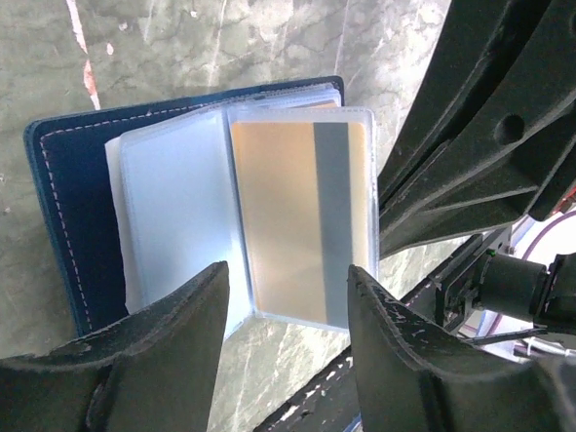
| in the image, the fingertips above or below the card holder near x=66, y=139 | below |
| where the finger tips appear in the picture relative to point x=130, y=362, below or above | above |
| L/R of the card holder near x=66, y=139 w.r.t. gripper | left |
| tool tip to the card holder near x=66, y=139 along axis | 0.02 meters |
